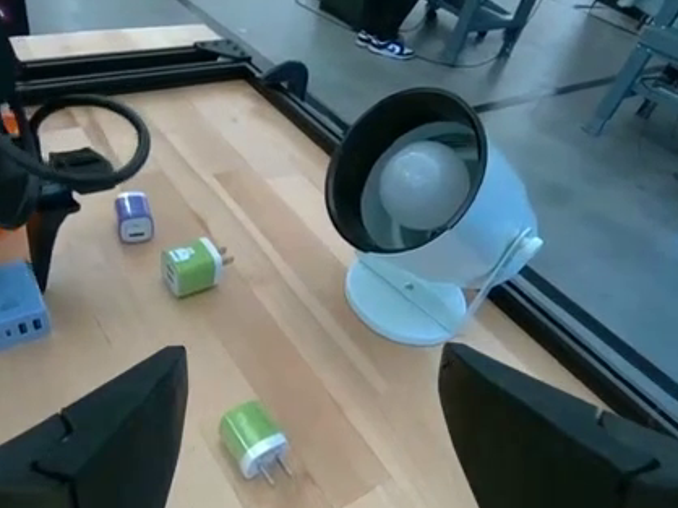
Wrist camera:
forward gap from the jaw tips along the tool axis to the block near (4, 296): 24 cm.
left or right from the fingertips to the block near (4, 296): Left.
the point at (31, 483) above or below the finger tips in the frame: Below.
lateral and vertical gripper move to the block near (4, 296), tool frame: 19 cm left, then 8 cm down.
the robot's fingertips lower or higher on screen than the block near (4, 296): Lower.
